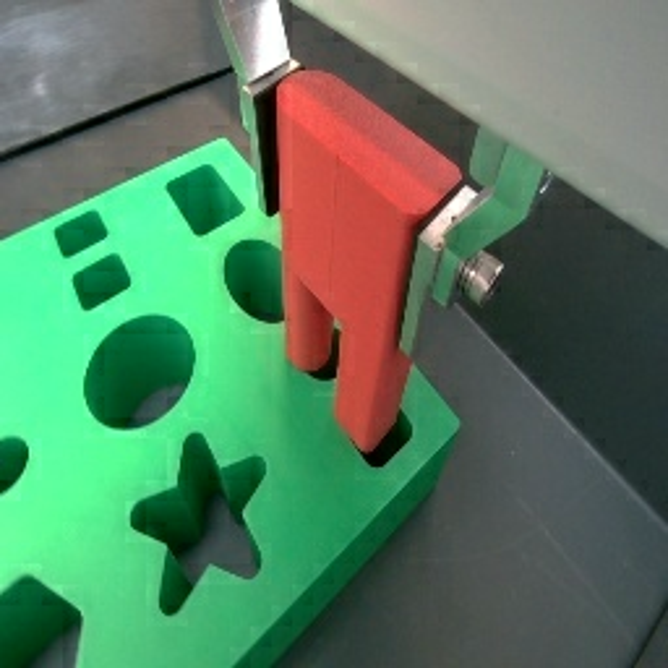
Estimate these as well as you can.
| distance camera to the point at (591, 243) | 0.217 metres |
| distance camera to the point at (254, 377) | 0.199 metres |
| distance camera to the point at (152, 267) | 0.233 metres |
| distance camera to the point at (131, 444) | 0.180 metres |
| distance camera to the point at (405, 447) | 0.183 metres |
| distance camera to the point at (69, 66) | 0.383 metres |
